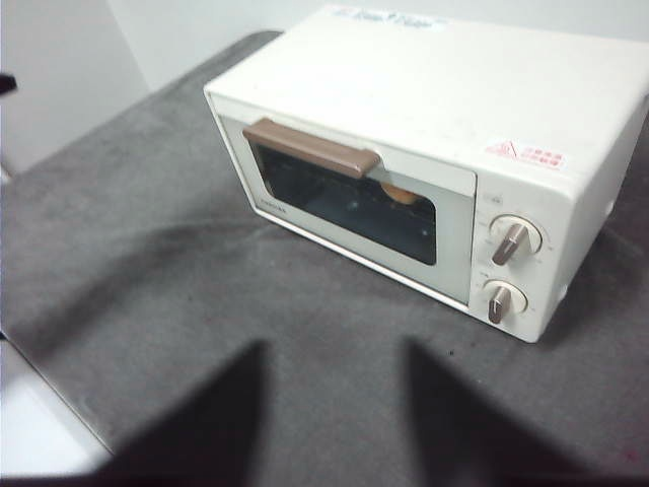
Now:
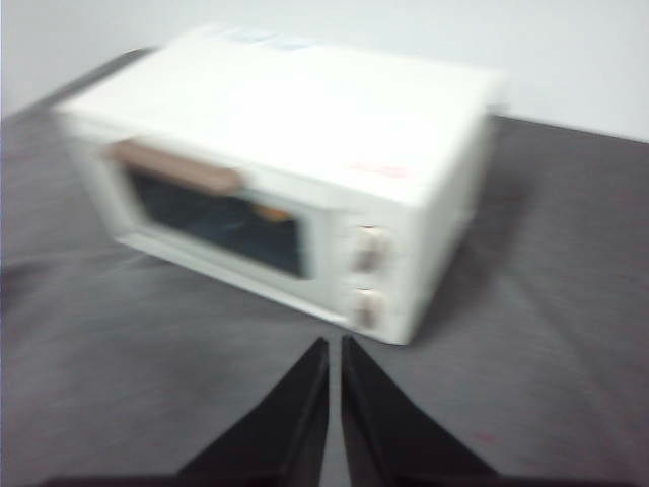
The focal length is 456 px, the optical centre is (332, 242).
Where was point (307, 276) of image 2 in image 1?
[434, 261]
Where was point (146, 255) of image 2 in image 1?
[278, 226]
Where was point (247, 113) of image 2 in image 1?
[386, 92]
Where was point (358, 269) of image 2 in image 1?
[494, 259]
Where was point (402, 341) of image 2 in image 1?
[532, 338]
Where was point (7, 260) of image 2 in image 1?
[159, 224]
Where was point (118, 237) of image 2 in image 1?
[251, 209]
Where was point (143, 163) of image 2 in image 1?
[284, 142]
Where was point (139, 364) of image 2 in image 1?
[268, 329]
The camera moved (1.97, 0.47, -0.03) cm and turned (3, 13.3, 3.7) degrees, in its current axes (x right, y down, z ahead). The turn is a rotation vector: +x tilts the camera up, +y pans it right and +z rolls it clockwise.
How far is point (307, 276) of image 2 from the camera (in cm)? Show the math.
In image 1: (434, 261)
Lens distortion: small
Corrected for the turn = (434, 261) rotated by (-3, -13.3, -3.7) degrees = (328, 281)
Disparity in x = 328 - 307 = 21 px
Pixels from centre = 328 - 332 = -4 px
Depth = (focal length · move right - pixels from centre · move ahead) / disparity = (456 · 1.97 - (-4) · (-0.03)) / 21 = (898.32 - 0.12) / 21 = 898.2 / 21 = 42.8 cm
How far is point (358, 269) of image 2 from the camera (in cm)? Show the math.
In image 1: (494, 259)
Lens distortion: small
Corrected for the turn = (494, 259) rotated by (-3, -13.3, -3.7) degrees = (384, 275)
Disparity in x = 384 - 358 = 26 px
Pixels from centre = 384 - 332 = 52 px
Depth = (focal length · move right - pixels from centre · move ahead) / disparity = (456 · 1.97 - 52 · (-0.03)) / 26 = (898.32 - (-1.56)) / 26 = 899.88 / 26 = 34.6 cm
